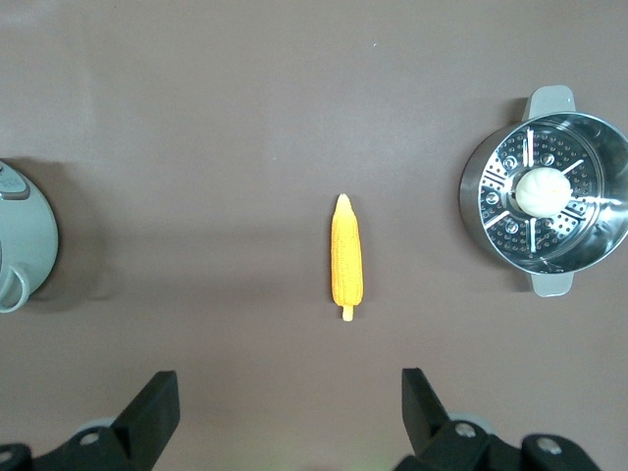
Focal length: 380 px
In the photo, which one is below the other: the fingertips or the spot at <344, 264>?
The fingertips
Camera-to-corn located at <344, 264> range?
60.9 cm
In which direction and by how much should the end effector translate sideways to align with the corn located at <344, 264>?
Right: 6.0 cm
